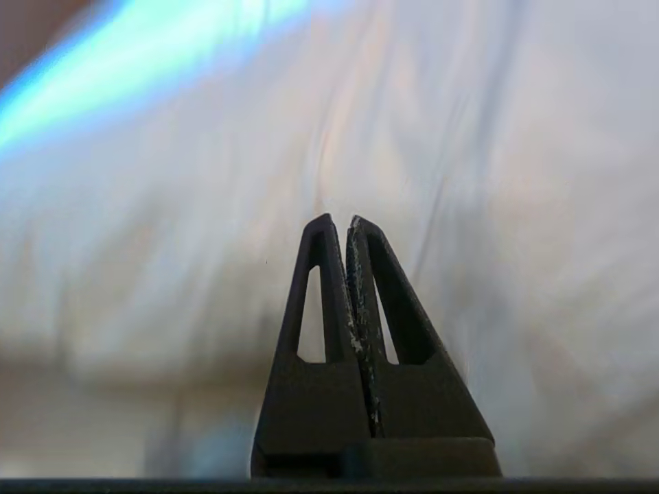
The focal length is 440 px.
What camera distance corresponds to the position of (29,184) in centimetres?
76.2

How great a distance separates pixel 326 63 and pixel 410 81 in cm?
16.0

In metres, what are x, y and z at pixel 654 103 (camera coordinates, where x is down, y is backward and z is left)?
(-0.109, -0.343, -0.247)

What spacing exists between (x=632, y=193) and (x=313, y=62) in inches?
18.27

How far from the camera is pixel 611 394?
0.356m

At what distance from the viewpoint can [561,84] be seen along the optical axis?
0.379 m

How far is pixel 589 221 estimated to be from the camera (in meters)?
0.346

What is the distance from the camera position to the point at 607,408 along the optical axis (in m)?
0.360

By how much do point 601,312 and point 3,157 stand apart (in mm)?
1024

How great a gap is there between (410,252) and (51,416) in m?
1.230

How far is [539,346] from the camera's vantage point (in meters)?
0.365

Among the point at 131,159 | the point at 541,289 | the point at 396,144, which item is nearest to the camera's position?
the point at 541,289

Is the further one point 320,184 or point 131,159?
point 131,159

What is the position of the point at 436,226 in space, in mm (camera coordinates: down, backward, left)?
(-20, -428, -102)

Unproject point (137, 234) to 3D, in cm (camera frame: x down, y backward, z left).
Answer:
(-1.8, -61.9, 27.2)

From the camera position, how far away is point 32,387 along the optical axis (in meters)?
1.280

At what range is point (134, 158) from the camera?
687mm

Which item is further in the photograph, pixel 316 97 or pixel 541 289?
pixel 316 97

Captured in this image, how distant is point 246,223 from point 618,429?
1.345 ft

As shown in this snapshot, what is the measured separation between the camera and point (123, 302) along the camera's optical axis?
650mm

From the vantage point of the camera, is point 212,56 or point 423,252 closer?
point 423,252

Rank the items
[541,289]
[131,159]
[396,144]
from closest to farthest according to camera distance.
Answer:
1. [541,289]
2. [396,144]
3. [131,159]

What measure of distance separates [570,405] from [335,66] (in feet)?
1.613
